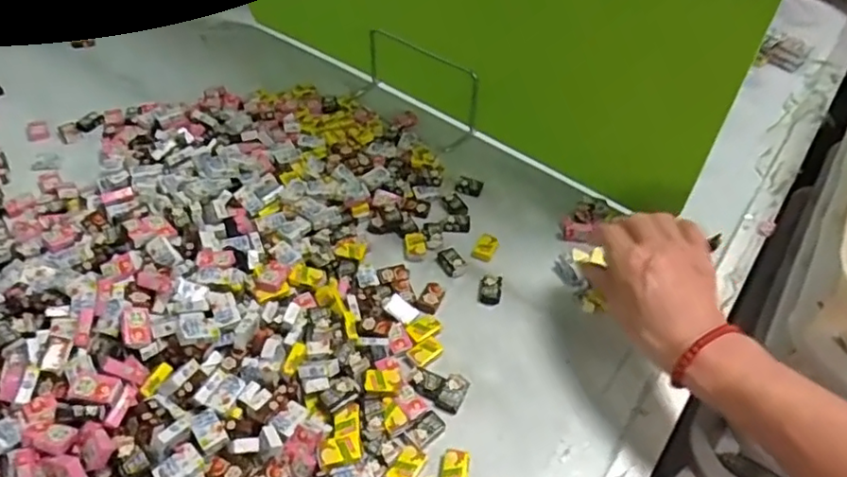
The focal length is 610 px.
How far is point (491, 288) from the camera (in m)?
0.51
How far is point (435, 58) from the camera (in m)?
0.65
